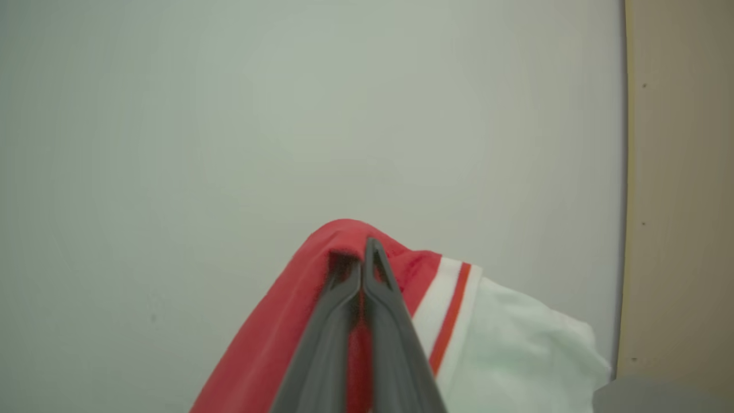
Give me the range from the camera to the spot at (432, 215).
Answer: about 589 mm
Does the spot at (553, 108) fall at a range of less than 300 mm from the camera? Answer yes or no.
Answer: no
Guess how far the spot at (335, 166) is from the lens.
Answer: about 530 mm
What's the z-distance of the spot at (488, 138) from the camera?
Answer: about 595 mm
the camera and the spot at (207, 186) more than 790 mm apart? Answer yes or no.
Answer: no
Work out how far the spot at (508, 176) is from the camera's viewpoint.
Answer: about 609 mm
